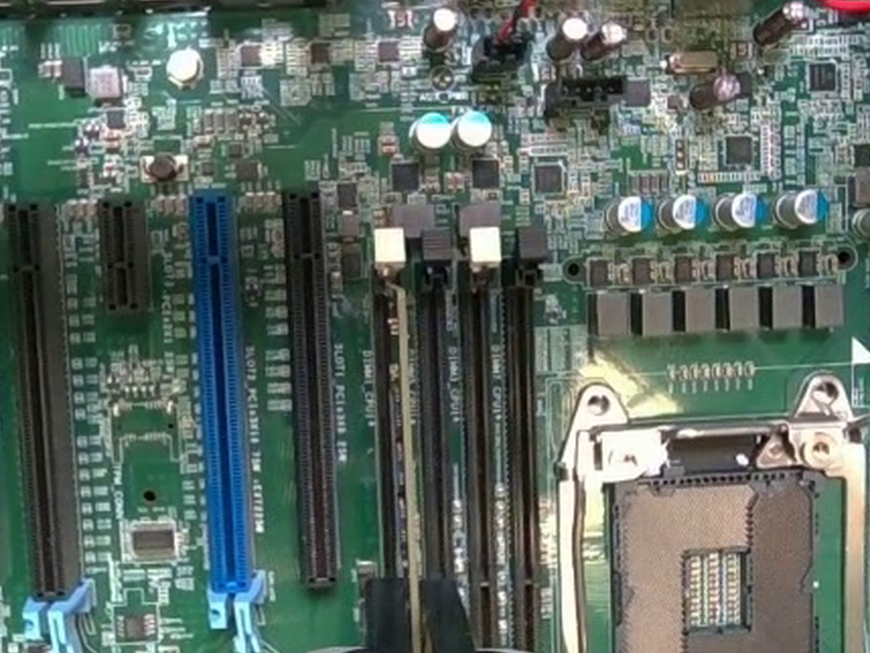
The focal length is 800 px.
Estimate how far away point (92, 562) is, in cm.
18.9
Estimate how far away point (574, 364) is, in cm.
19.0
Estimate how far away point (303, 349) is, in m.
0.187
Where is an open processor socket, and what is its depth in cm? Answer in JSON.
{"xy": [714, 566], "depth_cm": 19.3}
